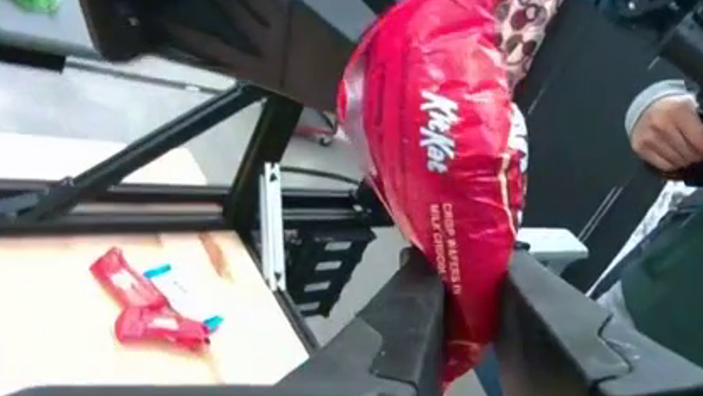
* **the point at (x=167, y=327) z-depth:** 544 mm.
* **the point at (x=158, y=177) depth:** 740 mm.
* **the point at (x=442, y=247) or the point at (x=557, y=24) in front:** The point at (x=442, y=247).
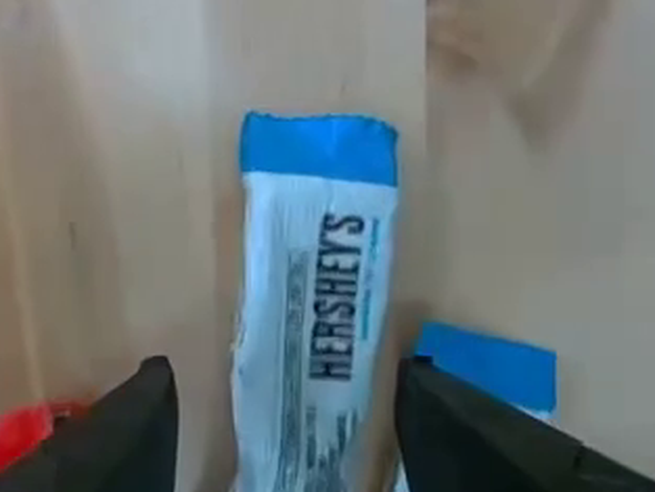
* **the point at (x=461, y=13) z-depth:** 141 mm.
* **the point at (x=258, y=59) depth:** 132 mm.
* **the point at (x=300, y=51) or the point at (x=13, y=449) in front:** The point at (x=13, y=449).
